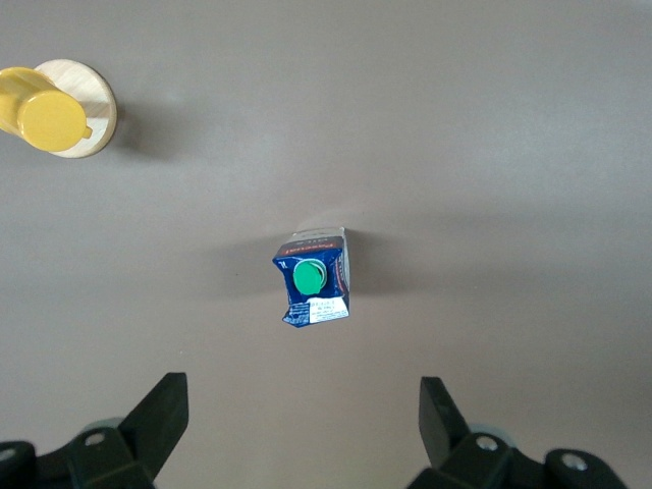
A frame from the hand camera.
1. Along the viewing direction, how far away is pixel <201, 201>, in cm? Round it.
57 cm
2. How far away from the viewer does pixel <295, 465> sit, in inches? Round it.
25 in
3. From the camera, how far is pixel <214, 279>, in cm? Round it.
59 cm
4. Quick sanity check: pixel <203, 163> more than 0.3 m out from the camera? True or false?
True
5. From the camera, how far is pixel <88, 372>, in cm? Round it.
62 cm
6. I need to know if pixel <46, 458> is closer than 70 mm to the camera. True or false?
False
